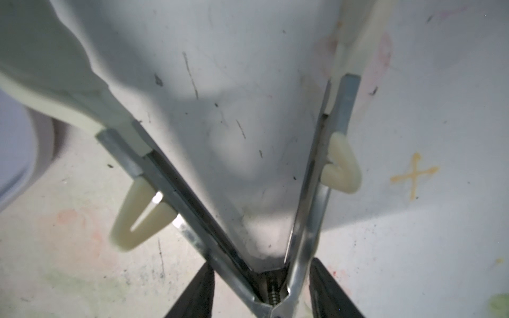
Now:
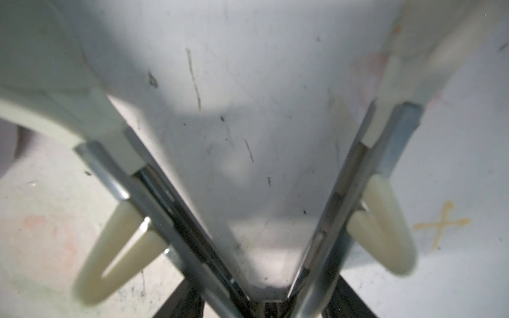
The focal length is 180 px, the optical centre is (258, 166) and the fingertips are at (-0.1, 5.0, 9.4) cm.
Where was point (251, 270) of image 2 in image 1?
[256, 239]
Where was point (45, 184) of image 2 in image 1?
[75, 180]
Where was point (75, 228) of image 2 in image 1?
[101, 217]
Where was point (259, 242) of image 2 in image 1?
[259, 211]
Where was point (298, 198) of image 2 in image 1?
[287, 166]
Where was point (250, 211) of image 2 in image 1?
[248, 182]
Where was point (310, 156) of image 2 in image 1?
[291, 127]
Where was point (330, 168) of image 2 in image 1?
[310, 136]
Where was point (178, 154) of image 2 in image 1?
[183, 140]
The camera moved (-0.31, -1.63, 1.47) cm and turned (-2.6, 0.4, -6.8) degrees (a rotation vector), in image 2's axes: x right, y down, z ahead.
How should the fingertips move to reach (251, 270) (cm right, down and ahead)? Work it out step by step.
In image 1: (256, 239)
Lens distortion: small
Corrected for the turn = (256, 239) rotated by (2.6, -0.4, 6.8) degrees = (247, 229)
Shift in y = 229 − 270 = -41 px
Pixels from centre = 229 − 166 = 63 px
Depth = (focal length × move down − pixels from centre × move ahead) / shift = (180 × (-1.63) − 63 × 1.47) / (-41) = (-293.4 − 92.61) / (-41) = -386.01 / (-41) = 9.4 cm
Right of the camera ≈ -0.4 cm
Down from the camera ≈ 5.1 cm
From the fingertips = (right, down, depth) − fingertips = (-0.4, 5.1, 9.4) − (-0.1, 5.0, 9.4) = (-0.3, 0.1, 0.0) cm
Between the fingers? yes
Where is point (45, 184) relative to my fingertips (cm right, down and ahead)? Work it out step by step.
In image 1: (75, 180)
Lens distortion: small
Corrected for the turn = (75, 180) rotated by (2.6, -0.4, 6.8) degrees = (72, 150)
Shift in y = 150 − 184 = -34 px
Pixels from centre = 150 − 166 = -16 px
Depth = (focal length × move down − pixels from centre × move ahead) / shift = (180 × (-1.63) − (-16) × 1.47) / (-34) = (-293.4 − (-23.52)) / (-34) = -269.88 / (-34) = 7.9 cm
Right of the camera = (x − centre x) × depth / focal length = (45 − 258) × 7.9 / 180 = -9.3 cm
Down from the camera = (y − centre y) × depth / focal length = (184 − 166) × 7.9 / 180 = 0.8 cm
From the fingertips = (right, down, depth) − fingertips = (-9.3, 0.8, 7.9) − (-0.1, 5.0, 9.4) = (-9.2, -4.2, -1.5) cm
Between the fingers? no
